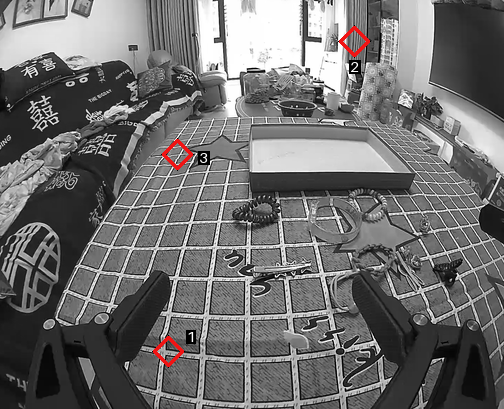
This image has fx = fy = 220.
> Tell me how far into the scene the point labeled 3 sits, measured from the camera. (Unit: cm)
~45.3 cm.
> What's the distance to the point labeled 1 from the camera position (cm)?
~15.3 cm.
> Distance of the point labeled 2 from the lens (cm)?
~240.2 cm.
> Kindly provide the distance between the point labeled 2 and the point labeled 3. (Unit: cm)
~358.5 cm.
